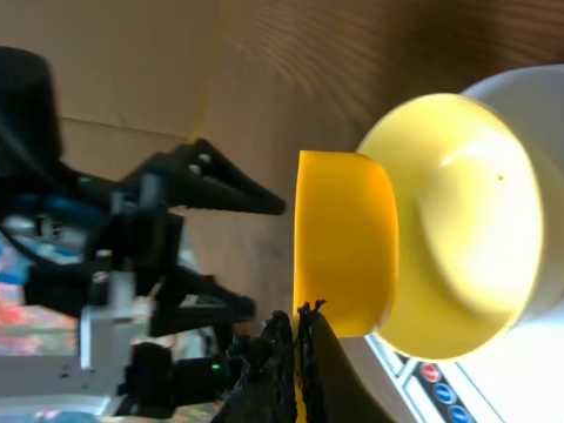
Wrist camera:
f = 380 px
<question>From the tips of the fingers, how far forward along the approach axis is the scale at x=550, y=374? No need to be exact.</question>
<answer>55 millimeters in the pointing direction.</answer>
<question>Do you know how far the fingertips are from the bowl at x=488, y=210? No need to be exact.</question>
<answer>Around 138 millimeters to the bowl at x=488, y=210.</answer>
<question>What would it take, sideways and vertically, for the arm to point at the scale at x=550, y=374? No need to be exact.</question>
<answer>The offset is 121 millimeters to the right and 69 millimeters down.</answer>
